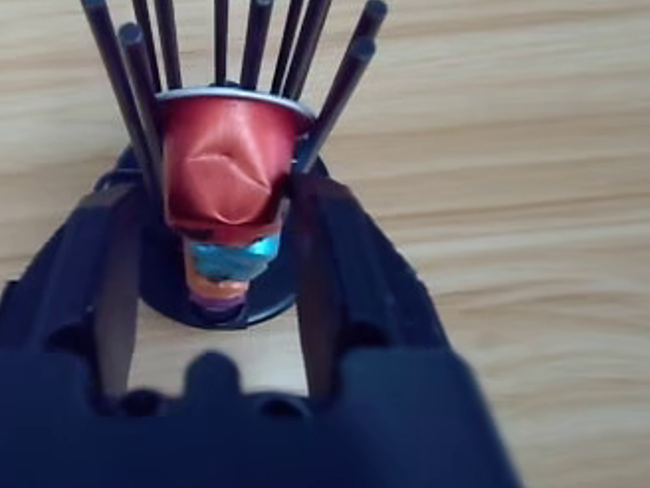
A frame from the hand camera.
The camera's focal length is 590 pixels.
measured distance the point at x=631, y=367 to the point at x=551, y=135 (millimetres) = 117
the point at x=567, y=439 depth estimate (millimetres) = 292
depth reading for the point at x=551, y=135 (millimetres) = 322
